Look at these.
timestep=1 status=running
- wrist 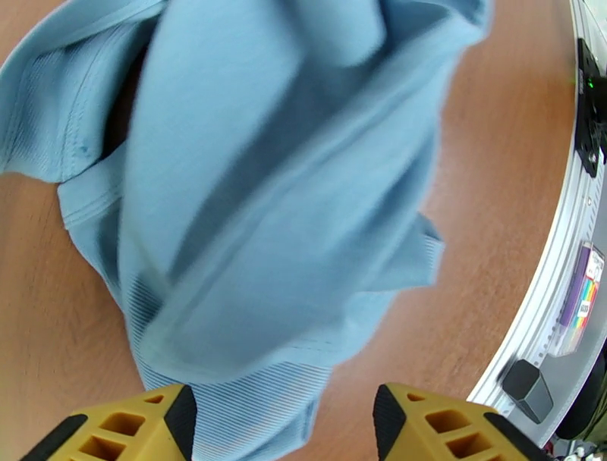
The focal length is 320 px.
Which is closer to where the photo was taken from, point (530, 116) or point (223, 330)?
Closer: point (223, 330)
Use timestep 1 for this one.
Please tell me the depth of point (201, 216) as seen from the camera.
102 mm, roughly.
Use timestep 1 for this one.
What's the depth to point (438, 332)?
190 mm from the camera.
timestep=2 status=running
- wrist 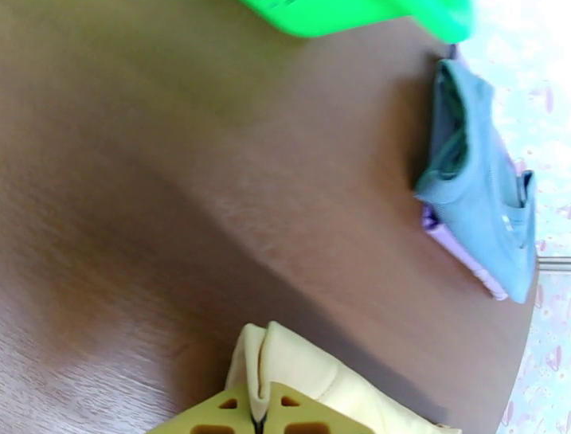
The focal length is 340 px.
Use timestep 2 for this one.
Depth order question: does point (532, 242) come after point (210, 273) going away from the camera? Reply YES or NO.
YES
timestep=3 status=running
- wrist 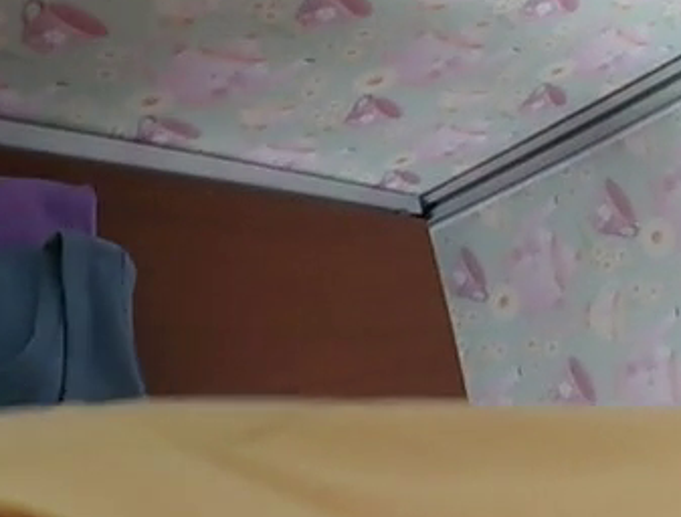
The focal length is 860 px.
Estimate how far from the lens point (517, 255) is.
About 946 mm from the camera.
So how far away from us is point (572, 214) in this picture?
The depth is 907 mm.
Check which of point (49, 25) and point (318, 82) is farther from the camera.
Point (318, 82) lies farther out.
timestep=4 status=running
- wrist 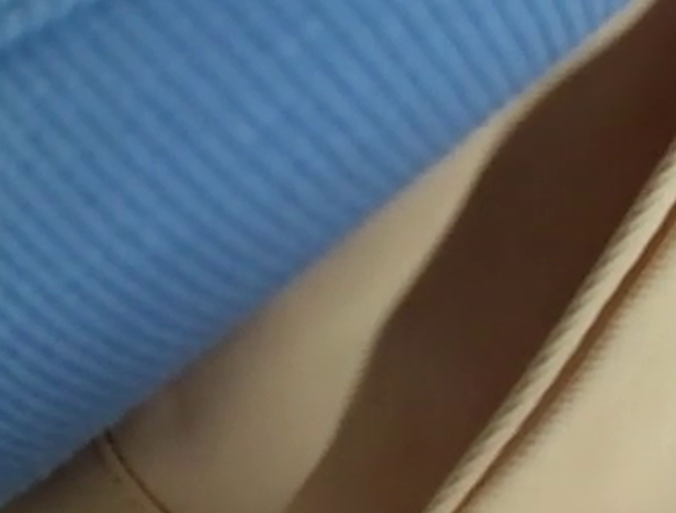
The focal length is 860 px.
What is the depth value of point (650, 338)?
I'd estimate 96 mm.
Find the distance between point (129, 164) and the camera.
That's 59 mm.
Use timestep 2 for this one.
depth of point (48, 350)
Point (48, 350) sits about 99 mm away.
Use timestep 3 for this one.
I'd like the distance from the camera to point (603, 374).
Somewhere near 870 mm.
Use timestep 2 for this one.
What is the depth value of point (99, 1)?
Depth: 112 mm.
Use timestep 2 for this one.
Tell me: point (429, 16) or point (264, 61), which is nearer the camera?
Going with point (429, 16).
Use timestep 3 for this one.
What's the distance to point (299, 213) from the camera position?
About 785 mm from the camera.
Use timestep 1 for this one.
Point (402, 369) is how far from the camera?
Looks like 189 mm.
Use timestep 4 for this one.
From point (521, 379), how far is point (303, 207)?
I get 41 mm.
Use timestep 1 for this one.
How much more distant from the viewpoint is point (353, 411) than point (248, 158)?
Point (353, 411) is 85 mm farther back.
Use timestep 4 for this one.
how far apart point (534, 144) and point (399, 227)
That's roughly 18 mm.
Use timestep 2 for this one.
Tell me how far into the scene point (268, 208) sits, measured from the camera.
Point (268, 208) sits about 164 mm away.
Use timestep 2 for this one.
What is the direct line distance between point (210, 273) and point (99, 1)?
Approximately 141 mm.
